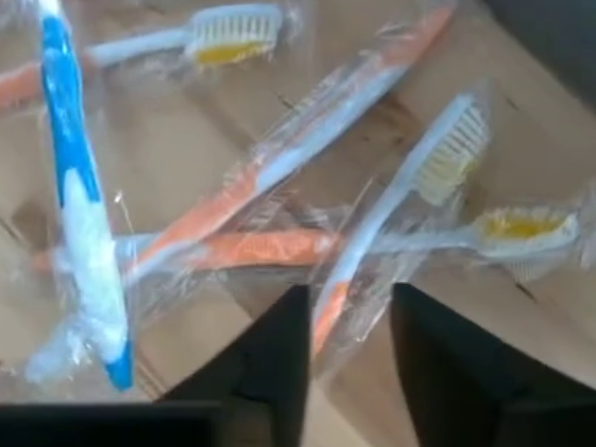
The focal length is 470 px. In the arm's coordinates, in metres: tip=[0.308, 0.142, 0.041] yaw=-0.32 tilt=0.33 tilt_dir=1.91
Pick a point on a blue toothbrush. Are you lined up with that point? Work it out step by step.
Blue toothbrush: pixel (80, 220)
Spot straight below the gripper: (373, 264)
Gap right in the image ~ -0.089 m
Gap up in the image ~ 0.015 m
Image right, in the arm's axes = (cos(yaw), sin(yaw)) = (cos(-0.32), sin(-0.32)) = (0.949, -0.315)
Image up, in the arm's axes = (-sin(yaw), cos(yaw)) = (0.315, 0.949)
Move = gap right * image right + gap up * image up = -0.089 * (0.949, -0.315) + 0.015 * (0.315, 0.949) = (-0.080, 0.042) m
Goal = tip + move = (0.308, 0.142) + (-0.080, 0.042) = (0.228, 0.184) m
Length of the move = sqrt((-0.080)**2 + 0.042**2) = 0.090 m
Lined up (within 0.02 m)? 0.090 >= 0.02, so no
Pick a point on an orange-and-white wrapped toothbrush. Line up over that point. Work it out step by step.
Orange-and-white wrapped toothbrush: pixel (385, 203)
Spot straight below the gripper: (373, 264)
Gap right in the image ~ 0.004 m
Gap up in the image ~ 0.019 m
Image right, in the arm's axes = (cos(yaw), sin(yaw)) = (cos(-0.32), sin(-0.32)) = (0.949, -0.315)
Image up, in the arm's axes = (-sin(yaw), cos(yaw)) = (0.315, 0.949)
Move = gap right * image right + gap up * image up = 0.004 * (0.949, -0.315) + 0.019 * (0.315, 0.949) = (0.010, 0.017) m
Goal = tip + move = (0.308, 0.142) + (0.010, 0.017) = (0.318, 0.159) m
Length of the move = sqrt(0.010**2 + 0.017**2) = 0.01972 m
Lined up to begin with (within 0.02 m)? 0.01972 < 0.02, so yes
